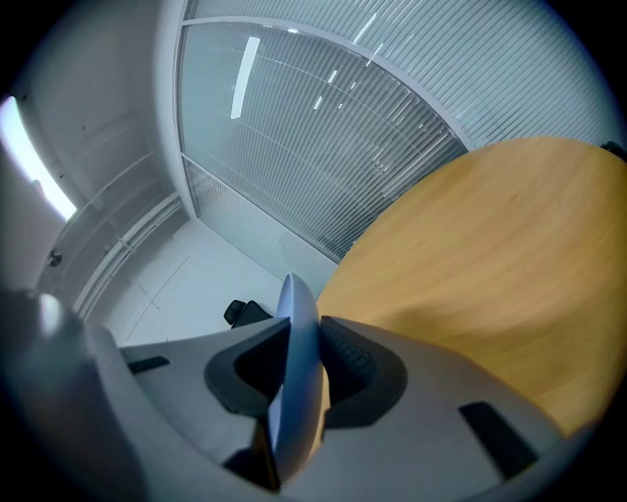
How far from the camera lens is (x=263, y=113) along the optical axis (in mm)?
575

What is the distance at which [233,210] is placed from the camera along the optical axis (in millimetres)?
1304

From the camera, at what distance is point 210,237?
199.8 cm

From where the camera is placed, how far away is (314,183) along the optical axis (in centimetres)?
79.0

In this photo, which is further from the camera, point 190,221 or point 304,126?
point 190,221

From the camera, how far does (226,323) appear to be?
1.715m

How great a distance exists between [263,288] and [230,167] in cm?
159.5

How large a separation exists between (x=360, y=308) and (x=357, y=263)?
0.762 feet

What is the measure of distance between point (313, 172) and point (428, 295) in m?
0.734

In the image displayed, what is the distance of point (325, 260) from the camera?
125.1 cm

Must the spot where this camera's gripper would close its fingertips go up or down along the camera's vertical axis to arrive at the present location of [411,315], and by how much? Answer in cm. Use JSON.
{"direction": "down", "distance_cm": 7.2}

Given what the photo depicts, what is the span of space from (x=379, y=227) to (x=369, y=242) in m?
0.079

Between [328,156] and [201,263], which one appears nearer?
[328,156]

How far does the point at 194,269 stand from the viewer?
1803 mm

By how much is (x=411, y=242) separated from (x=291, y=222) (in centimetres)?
87.9

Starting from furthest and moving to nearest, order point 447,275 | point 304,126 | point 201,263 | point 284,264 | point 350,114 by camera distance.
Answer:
point 201,263 → point 284,264 → point 304,126 → point 350,114 → point 447,275

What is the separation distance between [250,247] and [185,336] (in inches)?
61.73

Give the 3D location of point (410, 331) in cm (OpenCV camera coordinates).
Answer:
(16.9, 14.7, 20.7)

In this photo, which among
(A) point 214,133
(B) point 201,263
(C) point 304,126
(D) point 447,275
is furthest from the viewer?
(B) point 201,263

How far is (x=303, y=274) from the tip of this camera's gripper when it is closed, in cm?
156.5

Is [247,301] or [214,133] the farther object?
[247,301]

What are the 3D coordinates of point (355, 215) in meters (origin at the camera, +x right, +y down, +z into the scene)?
(0.246, -0.181, 0.830)

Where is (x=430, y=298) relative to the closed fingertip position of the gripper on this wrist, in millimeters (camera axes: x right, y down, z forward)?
(215, 39, 107)

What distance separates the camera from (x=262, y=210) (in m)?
1.115

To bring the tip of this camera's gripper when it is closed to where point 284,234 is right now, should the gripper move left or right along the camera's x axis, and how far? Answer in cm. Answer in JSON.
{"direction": "left", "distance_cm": 23.0}

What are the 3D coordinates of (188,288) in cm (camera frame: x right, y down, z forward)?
(-173.9, 59.4, 168.9)

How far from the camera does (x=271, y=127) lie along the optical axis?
0.626m
